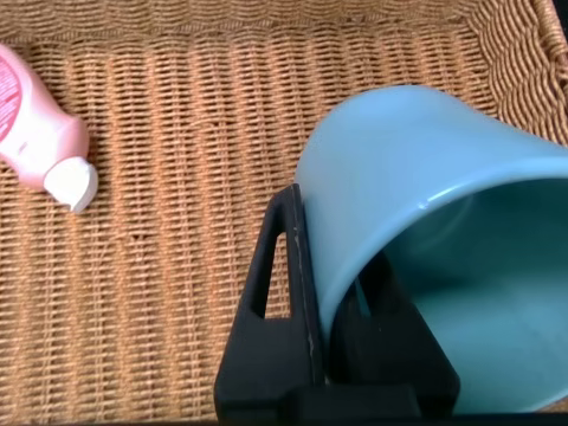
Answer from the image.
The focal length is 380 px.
From the camera, how far is the surface at (103, 51)? Use meters. Digits only.
0.271
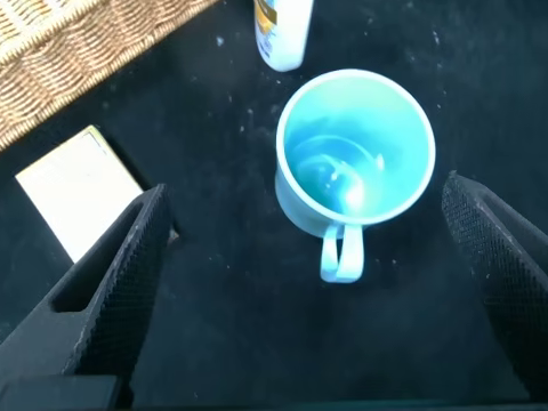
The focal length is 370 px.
From the camera, how far is the teal mug at (354, 144)? Use meters. Digits only.
0.237
